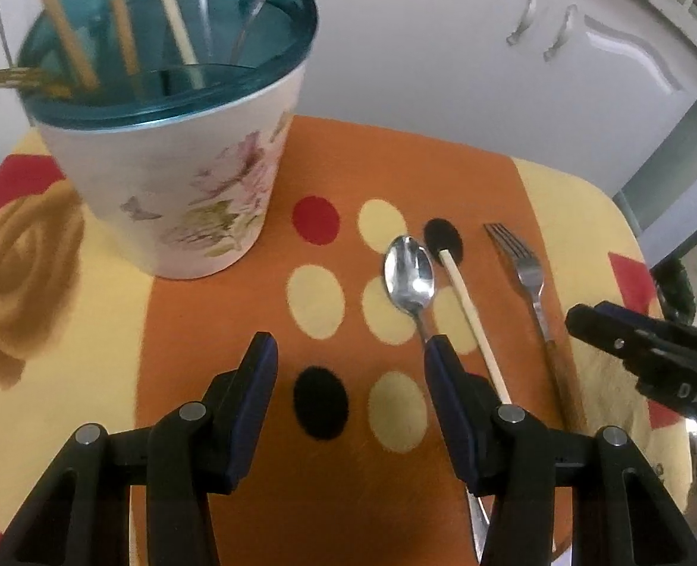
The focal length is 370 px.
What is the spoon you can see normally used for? It is normally used for eating, stirring or scooping food.
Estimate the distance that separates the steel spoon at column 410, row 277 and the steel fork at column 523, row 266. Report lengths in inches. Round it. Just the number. 4
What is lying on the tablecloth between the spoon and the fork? A thin, pale stick is lying between the spoon and the fork.
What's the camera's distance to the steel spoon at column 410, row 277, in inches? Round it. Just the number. 8
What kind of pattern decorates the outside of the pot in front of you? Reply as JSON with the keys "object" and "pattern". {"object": "pot", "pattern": "floral"}
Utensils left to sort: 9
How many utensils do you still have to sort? 9 utensils
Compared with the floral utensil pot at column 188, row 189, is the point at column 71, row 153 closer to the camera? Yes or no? yes
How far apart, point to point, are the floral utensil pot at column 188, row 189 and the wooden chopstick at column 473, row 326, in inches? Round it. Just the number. 6
